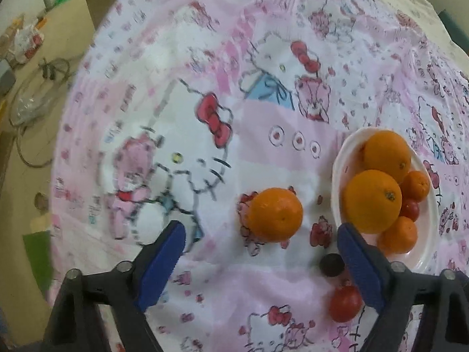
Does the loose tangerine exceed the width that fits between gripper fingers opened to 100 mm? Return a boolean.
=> false
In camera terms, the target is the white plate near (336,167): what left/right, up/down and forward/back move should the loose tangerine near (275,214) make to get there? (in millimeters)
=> right by 62; up by 34; forward by 44
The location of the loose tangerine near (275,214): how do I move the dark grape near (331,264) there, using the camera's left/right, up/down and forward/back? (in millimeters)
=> left by 53; up by 53; back by 18
